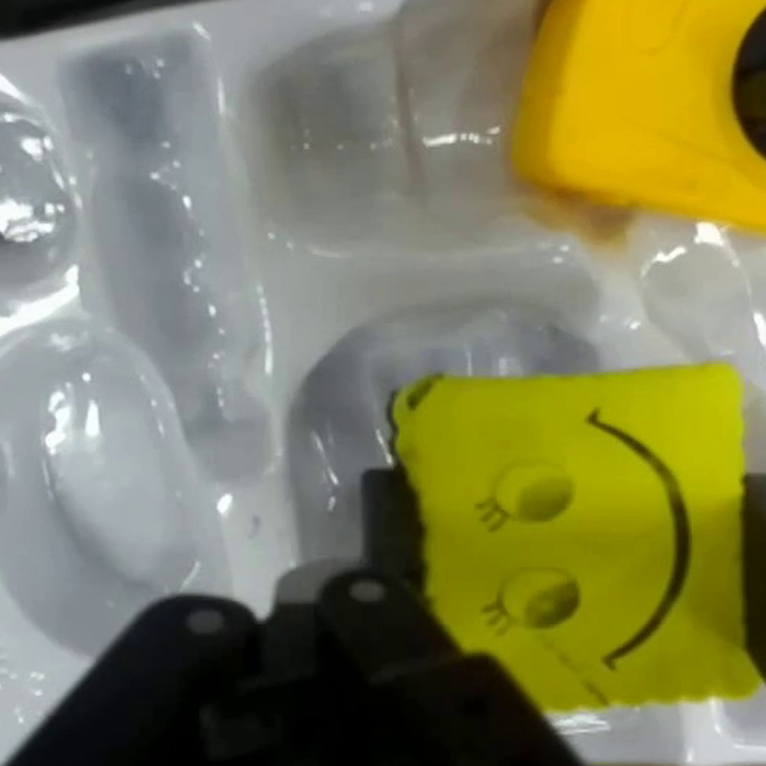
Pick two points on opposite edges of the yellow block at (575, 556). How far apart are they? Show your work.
Real span: about 4.9 cm
Opposite edges: (564, 377), (585, 706)
Span in the image = sqrt((585 - 564)^2 + (706 - 377)^2) = 330 px
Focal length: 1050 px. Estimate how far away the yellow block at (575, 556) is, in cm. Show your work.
Depth = focal length * real span / span in the image = 1050 * 4.9 / 330 = 15.6 cm
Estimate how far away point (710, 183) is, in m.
0.174
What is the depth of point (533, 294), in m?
0.185
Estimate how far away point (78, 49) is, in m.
0.155
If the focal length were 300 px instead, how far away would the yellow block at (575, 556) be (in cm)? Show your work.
Depth = focal length * real span / span in the image = 300 * 4.9 / 330 = 4.5 cm
